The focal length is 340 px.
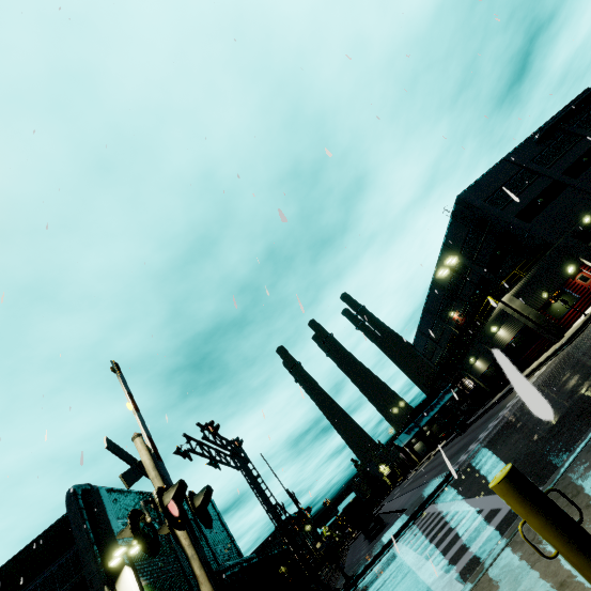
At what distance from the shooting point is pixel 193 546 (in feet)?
18.7

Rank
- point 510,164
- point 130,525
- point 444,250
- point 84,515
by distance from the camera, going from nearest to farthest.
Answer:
point 130,525 → point 84,515 → point 510,164 → point 444,250

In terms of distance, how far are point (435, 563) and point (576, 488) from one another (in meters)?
5.97

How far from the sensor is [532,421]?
13.2 m

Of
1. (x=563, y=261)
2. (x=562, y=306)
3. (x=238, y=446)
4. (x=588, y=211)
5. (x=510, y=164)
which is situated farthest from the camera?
(x=510, y=164)

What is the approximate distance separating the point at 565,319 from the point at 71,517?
3978cm

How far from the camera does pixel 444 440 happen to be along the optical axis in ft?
226

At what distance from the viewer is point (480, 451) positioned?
1858cm

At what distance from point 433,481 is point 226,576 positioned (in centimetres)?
1464

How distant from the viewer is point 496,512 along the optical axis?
8.37m

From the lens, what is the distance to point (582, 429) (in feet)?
25.8

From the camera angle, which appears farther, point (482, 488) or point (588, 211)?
point (588, 211)

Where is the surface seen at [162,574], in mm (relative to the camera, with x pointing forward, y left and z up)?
(26606, 10063, -20918)

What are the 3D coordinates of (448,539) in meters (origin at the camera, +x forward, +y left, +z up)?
(10.12, -4.24, -6.75)

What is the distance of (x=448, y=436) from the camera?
63.3 meters

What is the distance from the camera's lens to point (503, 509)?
8099 mm

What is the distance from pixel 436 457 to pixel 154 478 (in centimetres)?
5478

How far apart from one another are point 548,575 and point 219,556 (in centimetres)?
4311

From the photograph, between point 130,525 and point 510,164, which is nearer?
point 130,525

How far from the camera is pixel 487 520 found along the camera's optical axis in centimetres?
841

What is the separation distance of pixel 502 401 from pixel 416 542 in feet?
75.1

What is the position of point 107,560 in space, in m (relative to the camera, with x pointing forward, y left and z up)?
(23.42, 12.65, -17.65)

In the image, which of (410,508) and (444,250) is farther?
(444,250)
